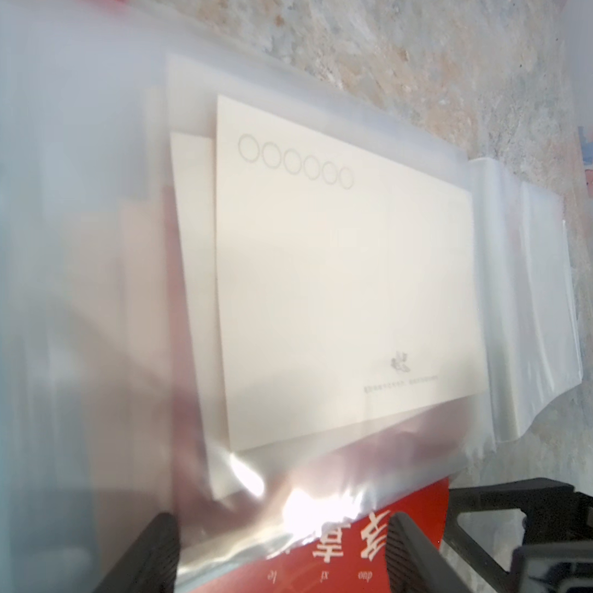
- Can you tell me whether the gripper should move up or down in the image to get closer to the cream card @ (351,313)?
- up
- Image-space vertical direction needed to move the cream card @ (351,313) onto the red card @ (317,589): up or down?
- down
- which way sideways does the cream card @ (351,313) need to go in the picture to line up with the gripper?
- left
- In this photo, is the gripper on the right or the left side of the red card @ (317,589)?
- left
